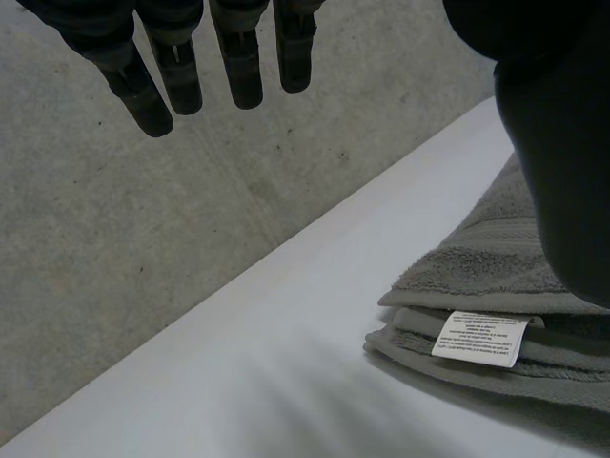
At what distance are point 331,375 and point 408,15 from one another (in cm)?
79.0

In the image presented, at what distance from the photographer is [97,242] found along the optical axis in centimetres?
55.6

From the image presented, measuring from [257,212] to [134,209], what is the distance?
20.0 centimetres

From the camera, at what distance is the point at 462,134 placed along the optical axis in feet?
2.443

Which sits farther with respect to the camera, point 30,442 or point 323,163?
point 323,163

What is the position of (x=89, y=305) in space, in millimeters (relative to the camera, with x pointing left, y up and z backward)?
(323, -110, -553)

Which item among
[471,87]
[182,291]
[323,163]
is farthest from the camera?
[471,87]

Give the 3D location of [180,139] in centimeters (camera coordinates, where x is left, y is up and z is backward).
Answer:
(20.2, 14.9, -60.3)

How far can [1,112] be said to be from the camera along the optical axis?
500mm

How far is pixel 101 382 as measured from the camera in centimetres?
53.4

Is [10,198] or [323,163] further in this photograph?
[323,163]

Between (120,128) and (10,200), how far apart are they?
0.584 ft

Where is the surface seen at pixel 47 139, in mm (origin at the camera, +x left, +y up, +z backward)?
(365, 131, -523)

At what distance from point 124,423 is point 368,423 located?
0.958ft

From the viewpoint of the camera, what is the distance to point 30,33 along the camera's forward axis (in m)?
0.512

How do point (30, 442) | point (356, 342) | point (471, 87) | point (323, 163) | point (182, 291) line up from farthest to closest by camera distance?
point (471, 87), point (323, 163), point (182, 291), point (30, 442), point (356, 342)

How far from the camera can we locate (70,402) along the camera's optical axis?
0.529 meters

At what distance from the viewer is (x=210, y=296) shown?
2.062ft

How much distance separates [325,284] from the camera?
17.86 inches

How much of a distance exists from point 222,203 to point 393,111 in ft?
1.363

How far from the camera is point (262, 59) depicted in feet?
2.161

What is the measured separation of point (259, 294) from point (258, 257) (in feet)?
0.484

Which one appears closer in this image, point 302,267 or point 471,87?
point 302,267
